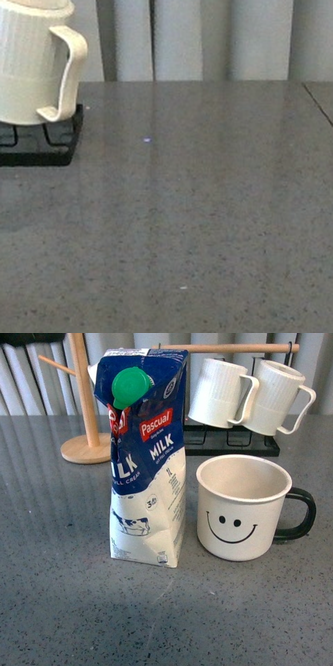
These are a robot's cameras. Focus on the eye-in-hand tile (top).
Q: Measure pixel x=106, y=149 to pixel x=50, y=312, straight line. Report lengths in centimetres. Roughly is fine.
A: ~24 centimetres
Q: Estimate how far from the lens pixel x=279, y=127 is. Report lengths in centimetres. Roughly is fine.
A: Around 60 centimetres.
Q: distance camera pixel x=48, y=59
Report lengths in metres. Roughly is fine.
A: About 0.45 metres.
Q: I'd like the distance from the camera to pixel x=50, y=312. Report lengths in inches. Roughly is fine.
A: Close to 13 inches.
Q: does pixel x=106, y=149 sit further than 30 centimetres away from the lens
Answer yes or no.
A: yes
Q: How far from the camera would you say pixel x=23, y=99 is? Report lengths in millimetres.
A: Close to 464 millimetres.
